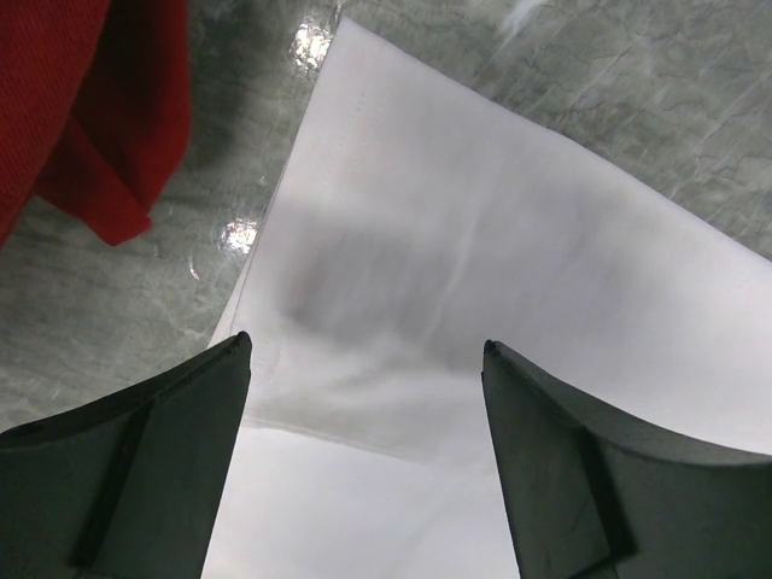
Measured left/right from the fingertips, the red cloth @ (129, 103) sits 0.055 meters to the left.
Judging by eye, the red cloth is 0.111 meters from the camera.
